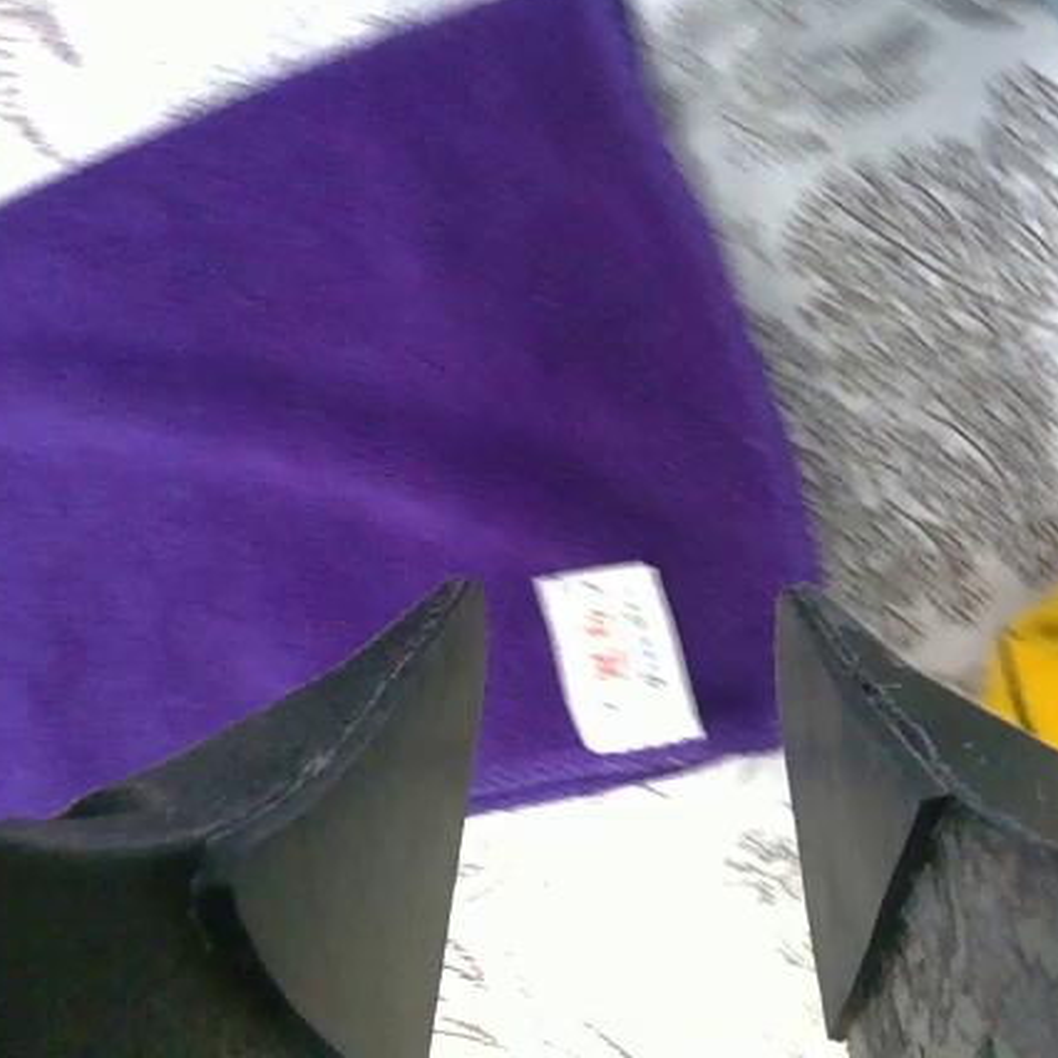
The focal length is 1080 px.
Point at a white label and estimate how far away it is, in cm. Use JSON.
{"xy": [604, 604], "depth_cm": 20.6}
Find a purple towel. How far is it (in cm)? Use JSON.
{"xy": [13, 505], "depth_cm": 22.6}
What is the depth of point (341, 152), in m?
0.192
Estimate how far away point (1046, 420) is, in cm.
18.4
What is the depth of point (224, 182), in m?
0.198
